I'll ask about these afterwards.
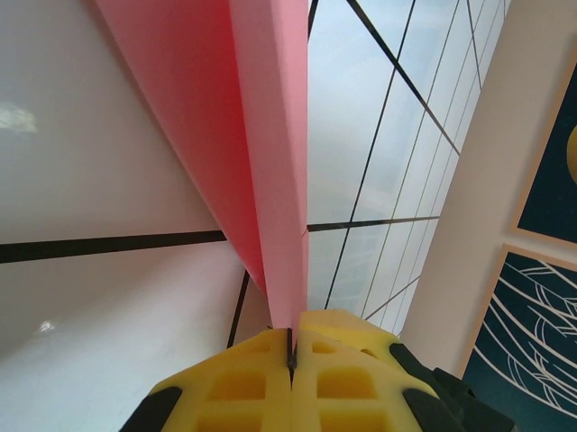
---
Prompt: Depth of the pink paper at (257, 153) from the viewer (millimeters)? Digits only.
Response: 102

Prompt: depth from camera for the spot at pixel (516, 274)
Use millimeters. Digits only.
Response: 582

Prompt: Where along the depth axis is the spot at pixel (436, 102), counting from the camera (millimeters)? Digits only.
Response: 324

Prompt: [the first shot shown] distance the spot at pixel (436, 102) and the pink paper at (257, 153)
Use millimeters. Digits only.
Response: 280

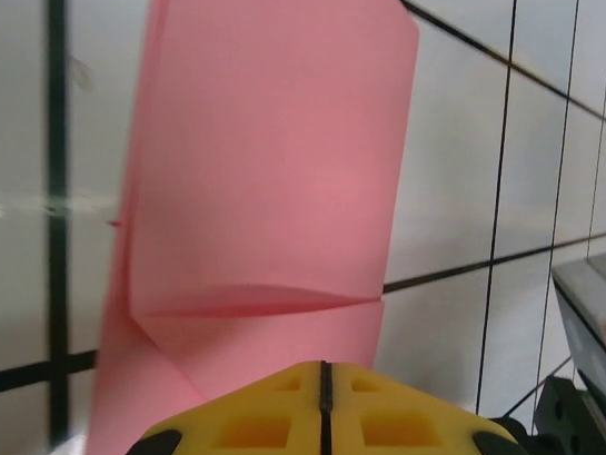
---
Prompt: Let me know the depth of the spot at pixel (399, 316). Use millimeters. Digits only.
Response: 169

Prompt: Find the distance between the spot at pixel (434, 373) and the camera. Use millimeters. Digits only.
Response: 194

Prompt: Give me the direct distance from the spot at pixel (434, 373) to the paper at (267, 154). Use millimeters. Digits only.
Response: 134

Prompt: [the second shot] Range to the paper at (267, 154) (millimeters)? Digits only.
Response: 115

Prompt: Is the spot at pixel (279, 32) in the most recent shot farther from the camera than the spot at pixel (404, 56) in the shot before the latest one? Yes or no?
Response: no

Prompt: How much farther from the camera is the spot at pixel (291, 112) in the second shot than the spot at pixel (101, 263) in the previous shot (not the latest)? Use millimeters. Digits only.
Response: 33

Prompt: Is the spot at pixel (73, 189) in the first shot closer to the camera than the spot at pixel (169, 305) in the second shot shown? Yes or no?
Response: yes

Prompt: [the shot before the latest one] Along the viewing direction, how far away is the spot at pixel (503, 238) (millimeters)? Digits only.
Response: 588

